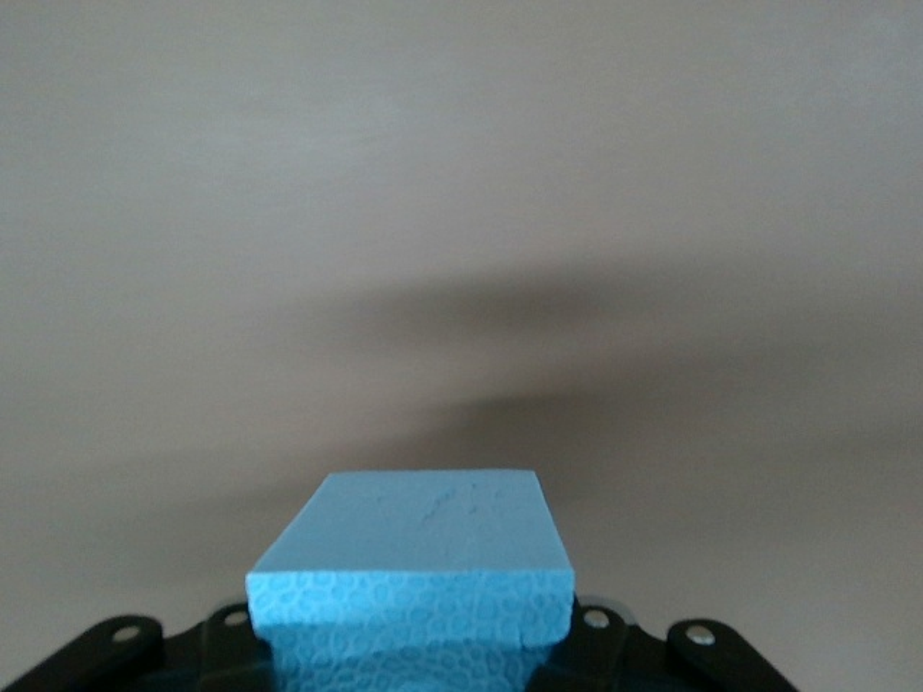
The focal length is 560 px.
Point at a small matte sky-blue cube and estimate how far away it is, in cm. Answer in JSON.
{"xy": [395, 561], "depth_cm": 10.4}
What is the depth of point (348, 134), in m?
0.256
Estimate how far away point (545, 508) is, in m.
0.130
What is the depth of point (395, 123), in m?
0.256
